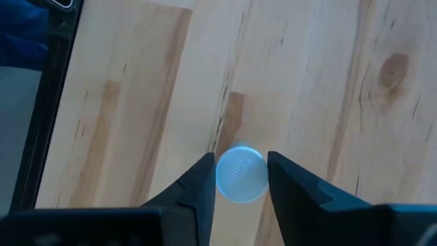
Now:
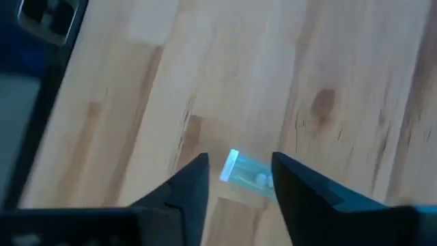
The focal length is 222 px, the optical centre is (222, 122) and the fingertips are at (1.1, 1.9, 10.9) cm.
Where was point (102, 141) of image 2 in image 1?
[123, 128]
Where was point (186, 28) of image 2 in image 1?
out of view
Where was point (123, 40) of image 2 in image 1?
[142, 4]
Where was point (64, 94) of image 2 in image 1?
[73, 70]
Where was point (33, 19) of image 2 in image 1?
out of view
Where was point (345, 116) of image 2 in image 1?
[421, 87]
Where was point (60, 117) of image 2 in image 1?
[71, 102]
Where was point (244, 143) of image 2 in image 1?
[296, 123]
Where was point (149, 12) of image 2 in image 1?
out of view
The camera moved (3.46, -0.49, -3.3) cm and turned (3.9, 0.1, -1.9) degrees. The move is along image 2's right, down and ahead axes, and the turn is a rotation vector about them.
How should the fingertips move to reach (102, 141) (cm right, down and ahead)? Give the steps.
In image 1: (123, 128)
Lens distortion: small
With the camera's turn undone = (123, 128) rotated by (-3.9, -0.1, 1.9) degrees = (122, 140)
Parallax in x = 122 - 102 = 20 px
Pixels from centre = 122 - 222 = -100 px
Depth = (focal length * move right - pixels from centre * move ahead) / parallax = (222 * 3.46 - (-100) * (-3.3)) / 20 = (768.12 - 330) / 20 = 438.12 / 20 = 21.9 cm
Right of the camera ~ -12.0 cm
Down from the camera ~ 1.9 cm
From the fingertips = (right, down, depth) - fingertips = (-12.0, 1.9, 21.9) - (1.1, 1.9, 10.9) = (-13.1, 0.0, 11.0) cm
If I closed now, would that point be between the fingertips? no
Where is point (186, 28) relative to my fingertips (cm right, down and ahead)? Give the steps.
In image 1: out of view, so can't triangulate
Depth by eye ~ 21.0 cm
Right of the camera = (x - centre x) * depth / focal length = (186 - 222) * 21.0 / 222 = -3.4 cm
Down from the camera = (y - centre y) * depth / focal length = (28 - 122) * 21.0 / 222 = -8.9 cm
From the fingertips = (right, down, depth) - fingertips = (-3.4, -8.9, 21.0) - (1.1, 1.9, 10.9) = (-4.5, -10.8, 10.1) cm
If I closed now, would that point be between the fingertips? no
